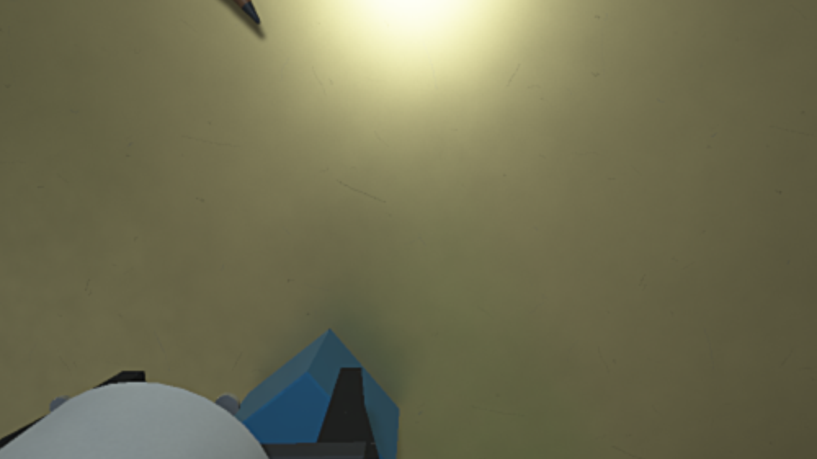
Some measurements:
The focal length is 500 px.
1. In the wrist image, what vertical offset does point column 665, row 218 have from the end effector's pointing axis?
Jog 4.2 centimeters up.
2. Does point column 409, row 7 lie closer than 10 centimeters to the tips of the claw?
No
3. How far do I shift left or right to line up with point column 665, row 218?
I'd say 17.7 centimeters right.
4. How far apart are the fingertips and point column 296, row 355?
8.6 centimeters.
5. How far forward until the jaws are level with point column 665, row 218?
8.2 centimeters.
